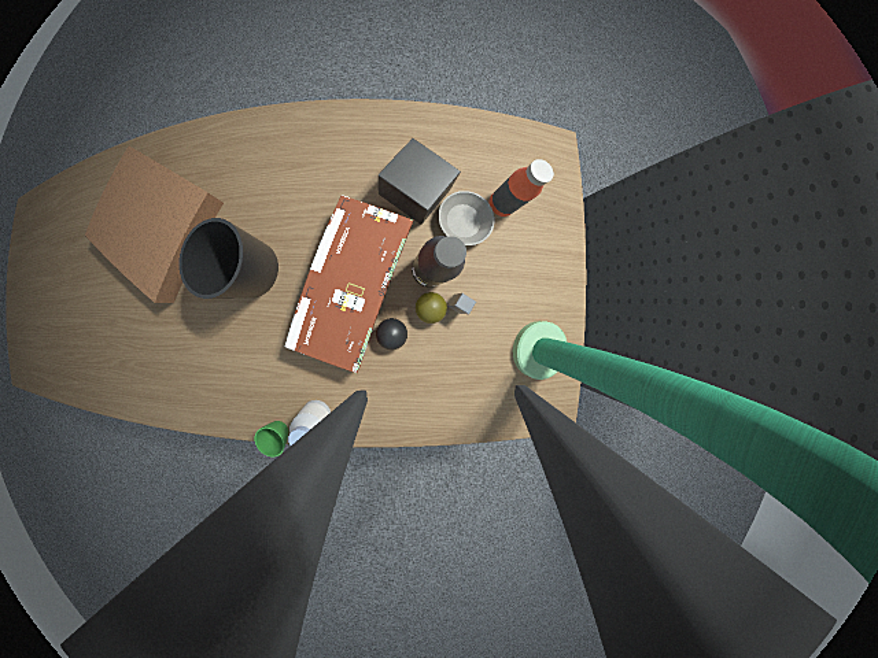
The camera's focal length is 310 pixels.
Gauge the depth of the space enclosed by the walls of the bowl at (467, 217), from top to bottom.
about 1.8 cm

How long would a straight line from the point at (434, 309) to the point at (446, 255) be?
about 11.8 cm

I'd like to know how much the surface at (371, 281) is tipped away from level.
about 0 degrees

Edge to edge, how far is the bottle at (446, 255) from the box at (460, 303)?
about 2.4 cm

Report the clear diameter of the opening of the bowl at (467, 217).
about 7.6 cm

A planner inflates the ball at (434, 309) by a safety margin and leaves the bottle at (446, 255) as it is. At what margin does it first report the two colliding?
about 0.8 cm

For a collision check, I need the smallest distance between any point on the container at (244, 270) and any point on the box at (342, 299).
about 5.9 cm

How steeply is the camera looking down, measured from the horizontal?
about 79 degrees

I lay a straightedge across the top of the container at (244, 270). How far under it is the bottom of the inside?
about 12.3 cm

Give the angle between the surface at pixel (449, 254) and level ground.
about 0 degrees

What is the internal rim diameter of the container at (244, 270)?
about 8.1 cm

